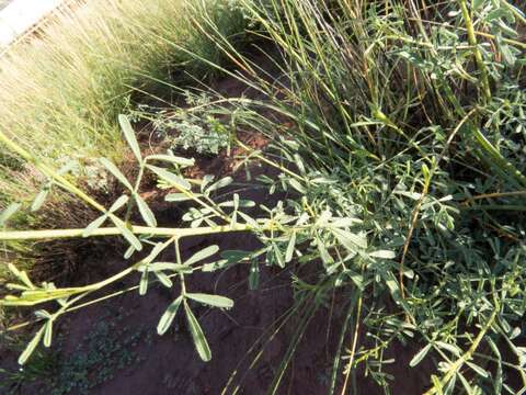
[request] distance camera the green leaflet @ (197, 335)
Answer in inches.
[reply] 9.7 inches or so.
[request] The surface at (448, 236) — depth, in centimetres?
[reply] 32.0 centimetres from the camera.
